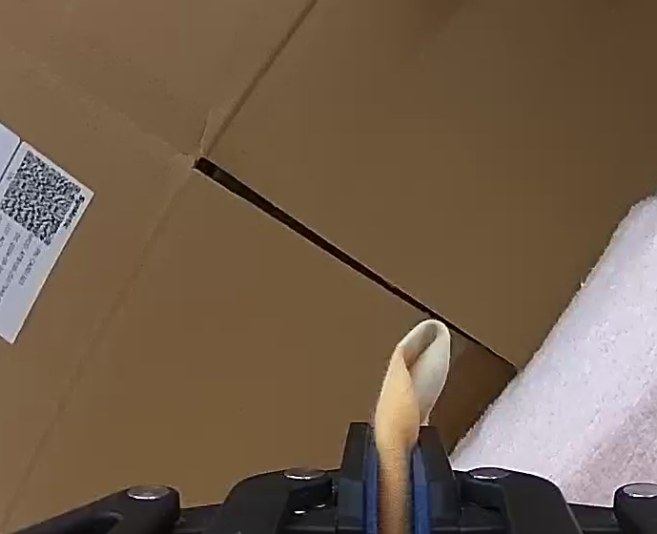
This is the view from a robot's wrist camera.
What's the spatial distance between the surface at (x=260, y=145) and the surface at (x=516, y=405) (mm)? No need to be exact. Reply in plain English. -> Just about 142 millimeters.
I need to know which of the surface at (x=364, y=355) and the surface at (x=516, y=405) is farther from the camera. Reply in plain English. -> The surface at (x=364, y=355), it's more distant.
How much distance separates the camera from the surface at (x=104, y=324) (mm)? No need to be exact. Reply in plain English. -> Roughly 286 millimeters.
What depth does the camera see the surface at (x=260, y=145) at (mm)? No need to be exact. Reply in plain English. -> 280 millimeters, roughly.
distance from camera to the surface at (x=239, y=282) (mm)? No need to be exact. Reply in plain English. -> 288 millimeters or so.
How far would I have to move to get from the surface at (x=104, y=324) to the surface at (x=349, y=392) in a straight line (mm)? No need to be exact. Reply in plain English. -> About 106 millimeters, straight-line.
